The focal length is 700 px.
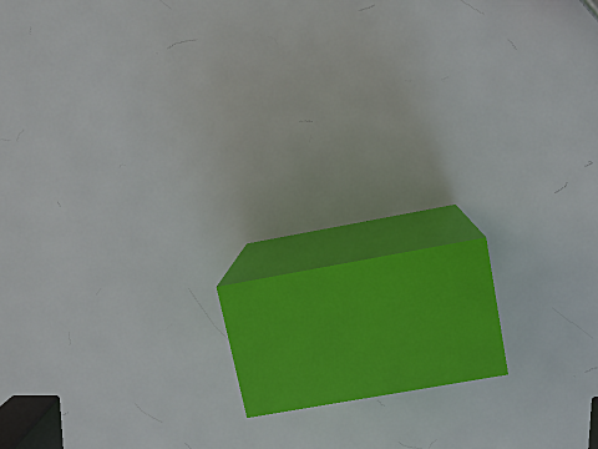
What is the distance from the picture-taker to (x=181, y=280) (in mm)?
346

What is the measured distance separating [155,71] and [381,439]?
213mm

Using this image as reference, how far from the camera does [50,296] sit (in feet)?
1.158

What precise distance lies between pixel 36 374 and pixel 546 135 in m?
0.280

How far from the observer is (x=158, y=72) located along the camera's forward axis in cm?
32.8

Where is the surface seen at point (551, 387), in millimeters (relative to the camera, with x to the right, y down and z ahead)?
(125, 81, 342)

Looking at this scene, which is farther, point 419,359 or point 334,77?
point 334,77

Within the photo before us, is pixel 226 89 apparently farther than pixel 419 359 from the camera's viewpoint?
Yes

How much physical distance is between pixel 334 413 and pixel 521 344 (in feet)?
0.326

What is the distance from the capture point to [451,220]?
29.5 centimetres

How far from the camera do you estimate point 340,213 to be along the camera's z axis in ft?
1.096

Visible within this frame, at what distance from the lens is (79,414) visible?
0.364 meters

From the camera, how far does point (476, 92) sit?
0.319 m

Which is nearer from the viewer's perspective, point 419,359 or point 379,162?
point 419,359

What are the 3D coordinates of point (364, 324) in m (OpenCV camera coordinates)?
(0.025, 0.038, 0.263)

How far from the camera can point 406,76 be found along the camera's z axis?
320 mm

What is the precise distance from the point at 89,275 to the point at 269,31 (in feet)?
0.487
